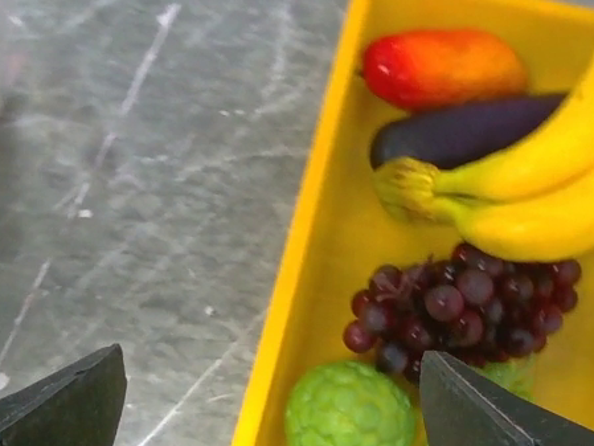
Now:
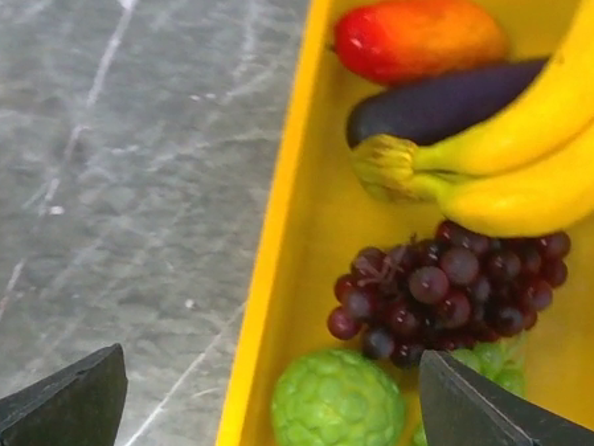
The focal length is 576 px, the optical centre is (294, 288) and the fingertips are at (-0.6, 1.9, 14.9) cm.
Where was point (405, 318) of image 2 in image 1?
[419, 334]
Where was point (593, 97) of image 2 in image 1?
out of view
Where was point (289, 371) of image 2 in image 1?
[304, 380]
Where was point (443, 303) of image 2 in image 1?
[457, 322]
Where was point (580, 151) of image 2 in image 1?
out of view
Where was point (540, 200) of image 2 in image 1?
[555, 227]
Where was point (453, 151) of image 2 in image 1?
[473, 176]
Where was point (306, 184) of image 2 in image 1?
[329, 201]
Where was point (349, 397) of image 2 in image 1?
[364, 407]
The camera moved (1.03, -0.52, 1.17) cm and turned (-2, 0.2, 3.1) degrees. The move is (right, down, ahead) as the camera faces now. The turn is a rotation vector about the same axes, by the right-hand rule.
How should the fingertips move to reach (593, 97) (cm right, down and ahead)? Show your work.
Match in image 1: out of view, so can't triangulate
Depth ≈ 29.3 cm
Right of the camera ≈ 15.4 cm
Down from the camera ≈ -9.8 cm
From the fingertips = (right, down, depth) − fingertips = (15.4, -9.8, 29.3) − (-0.6, 1.9, 14.9) = (16.0, -11.7, 14.4) cm
Between the fingers? no
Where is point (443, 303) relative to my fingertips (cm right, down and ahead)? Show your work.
Match in image 1: (457, 322)
Lens distortion: small
Corrected for the turn = (457, 322) rotated by (2, -0.2, -3.1) degrees = (456, 293)
Disparity in x = 456 − 443 = 13 px
Pixels from centre = 456 − 294 = 162 px
Depth = (focal length × move right − pixels from centre × move ahead) / disparity = (576 × 1.03 − 162 × 1.17) / 13 = (593.28 − 189.54) / 13 = 403.74 / 13 = 31.1 cm
Right of the camera = (x − centre x) × depth / focal length = (443 − 294) × 31.1 / 576 = 8.0 cm
Down from the camera = (y − centre y) × depth / focal length = (303 − 288) × 31.1 / 576 = 0.8 cm
From the fingertips = (right, down, depth) − fingertips = (8.0, 0.8, 31.1) − (-0.6, 1.9, 14.9) = (8.6, -1.1, 16.2) cm
Between the fingers? no
